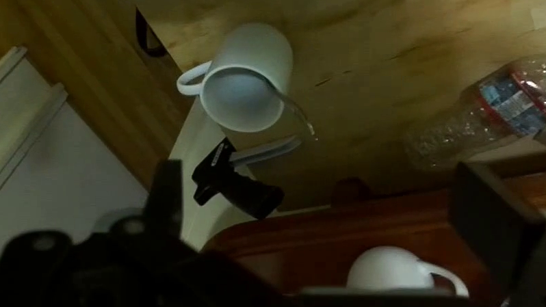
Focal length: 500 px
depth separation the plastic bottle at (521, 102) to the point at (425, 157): 4.7 inches.
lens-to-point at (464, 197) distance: 6.3 inches.
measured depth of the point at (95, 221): 75.2 inches.
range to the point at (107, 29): 64.6 inches.
